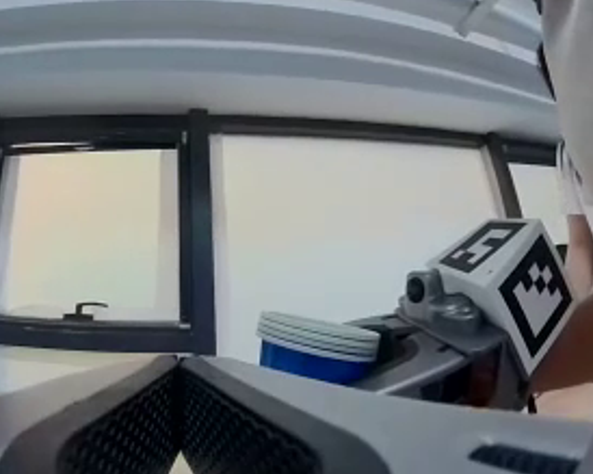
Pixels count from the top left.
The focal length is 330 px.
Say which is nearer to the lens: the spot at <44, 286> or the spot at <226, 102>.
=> the spot at <44, 286>
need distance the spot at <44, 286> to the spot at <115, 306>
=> roughly 11.4 in
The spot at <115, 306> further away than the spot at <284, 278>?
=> no
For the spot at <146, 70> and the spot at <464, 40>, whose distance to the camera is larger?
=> the spot at <464, 40>
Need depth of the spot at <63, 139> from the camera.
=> roughly 41.7 in
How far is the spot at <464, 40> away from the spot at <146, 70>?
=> roughly 56.6 in
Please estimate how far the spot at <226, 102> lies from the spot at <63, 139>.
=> roughly 27.6 in
